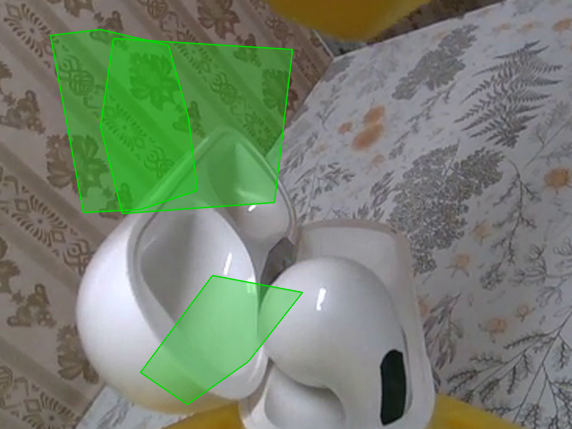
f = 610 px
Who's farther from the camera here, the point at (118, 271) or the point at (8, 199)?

point at (8, 199)

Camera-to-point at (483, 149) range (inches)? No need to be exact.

20

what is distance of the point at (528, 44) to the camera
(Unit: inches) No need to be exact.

23

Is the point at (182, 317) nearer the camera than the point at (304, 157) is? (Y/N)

Y.

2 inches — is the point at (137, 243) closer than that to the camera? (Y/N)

N.

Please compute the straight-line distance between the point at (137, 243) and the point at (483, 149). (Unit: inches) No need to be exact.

19

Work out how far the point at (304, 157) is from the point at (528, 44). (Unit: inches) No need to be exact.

11

